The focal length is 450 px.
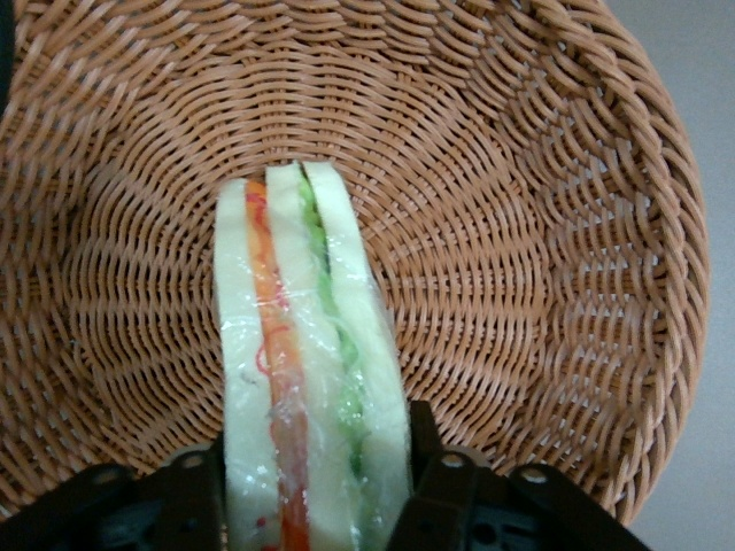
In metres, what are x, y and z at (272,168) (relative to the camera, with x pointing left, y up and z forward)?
(0.036, 0.041, 0.163)

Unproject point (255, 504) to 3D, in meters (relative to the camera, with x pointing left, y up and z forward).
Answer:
(0.030, -0.058, 0.115)

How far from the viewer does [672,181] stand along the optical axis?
0.486ft

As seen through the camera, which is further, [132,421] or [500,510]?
[132,421]

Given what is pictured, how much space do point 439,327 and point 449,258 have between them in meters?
0.03

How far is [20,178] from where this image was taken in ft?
0.57

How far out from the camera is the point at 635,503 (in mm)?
161

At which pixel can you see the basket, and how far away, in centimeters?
[517, 230], 19.3 centimeters

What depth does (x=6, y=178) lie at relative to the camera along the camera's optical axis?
0.559 feet

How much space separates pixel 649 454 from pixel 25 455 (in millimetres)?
244

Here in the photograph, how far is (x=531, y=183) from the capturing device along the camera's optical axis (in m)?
0.19

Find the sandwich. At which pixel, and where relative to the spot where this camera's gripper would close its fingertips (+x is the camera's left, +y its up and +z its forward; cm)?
[304, 367], offset (0.6, 2.8, -3.8)

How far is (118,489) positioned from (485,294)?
0.484 ft

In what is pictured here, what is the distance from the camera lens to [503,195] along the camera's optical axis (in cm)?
18.9

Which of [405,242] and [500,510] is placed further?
[405,242]

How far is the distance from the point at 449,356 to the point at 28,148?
0.19 m

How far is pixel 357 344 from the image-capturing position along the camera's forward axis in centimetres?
13.0

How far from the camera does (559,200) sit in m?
0.18

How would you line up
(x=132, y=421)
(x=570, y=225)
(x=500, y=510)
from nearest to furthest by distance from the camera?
(x=500, y=510) → (x=570, y=225) → (x=132, y=421)
